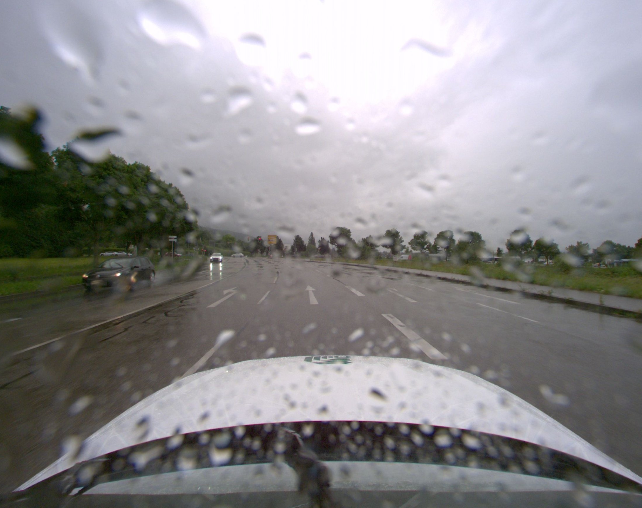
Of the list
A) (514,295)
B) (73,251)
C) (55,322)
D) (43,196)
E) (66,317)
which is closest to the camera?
(55,322)

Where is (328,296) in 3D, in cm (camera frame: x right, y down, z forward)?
(28, 152, 1054)

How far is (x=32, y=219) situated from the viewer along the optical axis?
59.6 meters

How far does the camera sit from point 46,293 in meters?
12.4

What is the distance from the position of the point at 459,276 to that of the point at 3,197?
26.6m

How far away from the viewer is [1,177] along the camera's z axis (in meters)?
16.3

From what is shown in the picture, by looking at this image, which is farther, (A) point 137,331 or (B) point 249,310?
(B) point 249,310

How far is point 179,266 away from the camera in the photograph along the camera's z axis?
1244 inches

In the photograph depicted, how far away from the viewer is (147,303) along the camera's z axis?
382 inches

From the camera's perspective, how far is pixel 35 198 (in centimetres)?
1707

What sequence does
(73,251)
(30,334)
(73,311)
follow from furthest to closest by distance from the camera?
1. (73,251)
2. (73,311)
3. (30,334)

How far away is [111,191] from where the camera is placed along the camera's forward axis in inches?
1086

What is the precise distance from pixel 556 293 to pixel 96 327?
14713mm

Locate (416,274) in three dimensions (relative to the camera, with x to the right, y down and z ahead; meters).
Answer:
(7.00, 1.49, 20.70)

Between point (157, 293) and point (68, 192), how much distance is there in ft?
41.1

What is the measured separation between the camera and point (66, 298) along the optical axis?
45.7ft

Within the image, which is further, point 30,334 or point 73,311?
point 73,311

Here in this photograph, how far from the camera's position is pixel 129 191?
2578 cm

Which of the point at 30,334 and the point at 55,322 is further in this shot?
the point at 55,322

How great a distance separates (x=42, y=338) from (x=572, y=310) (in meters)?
14.2

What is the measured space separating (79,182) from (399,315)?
24.1 metres

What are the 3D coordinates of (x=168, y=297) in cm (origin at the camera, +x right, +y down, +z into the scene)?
(-578, 162, 1091)

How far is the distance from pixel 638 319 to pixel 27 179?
2699cm
